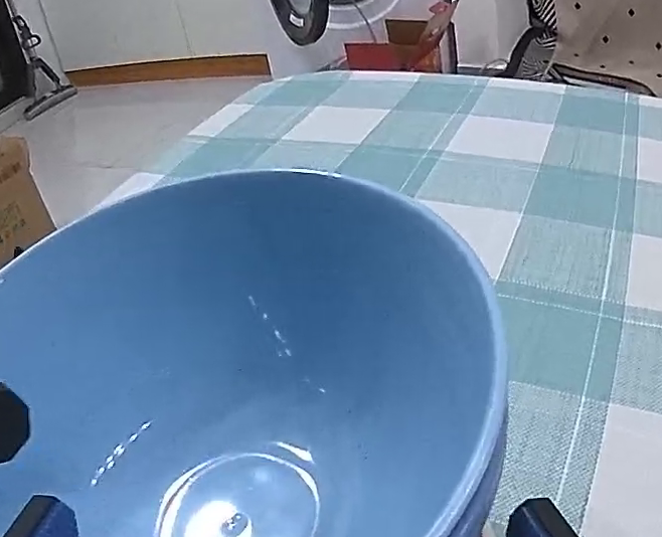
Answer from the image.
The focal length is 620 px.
1. In terms of depth, which comes first from the camera: point (575, 342) or point (200, 94)?
Point (575, 342) is nearer the lens.
2. If you measured straight from point (440, 237) to point (575, 342) with a ruler, what would you get? (Unit: millimeters)
Estimated: 172 mm.
3. Taking depth into account, what's the distance between point (183, 340) and point (57, 437)? (Unit: millimeters)
approx 55 mm
4. What distance is point (183, 340) from the camera at? (Unit: millimeters)
The depth is 210 mm.
5. I'm trying to figure out if point (611, 19) or point (220, 337) is closer to the camera. Which?
The nearer one is point (220, 337).
6. Give the range difference of point (57, 437) relative to point (440, 237). (Unit: millimeters)
Just about 28 mm.
